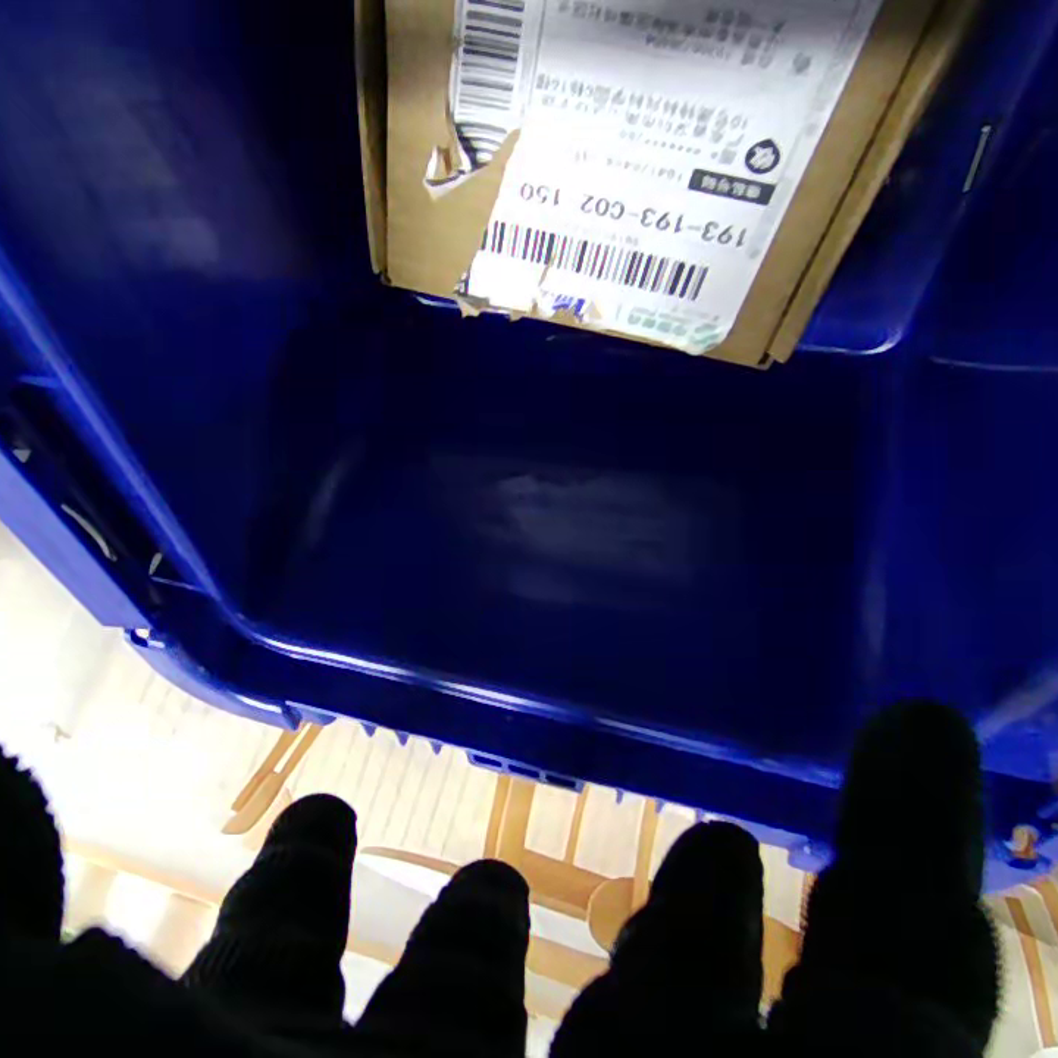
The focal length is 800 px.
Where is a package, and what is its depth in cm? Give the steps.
Location: (620, 163)
Opposite edges: (365, 183), (880, 183)
Size in the image = 880 - 365 = 515 px
Real size ~ 11.3 cm
Depth = focal length * real size / size in the image = 800 * 11.3 / 515 = 17.6 cm
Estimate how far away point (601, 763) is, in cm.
18.8
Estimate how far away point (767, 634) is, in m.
0.194
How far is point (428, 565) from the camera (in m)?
0.214
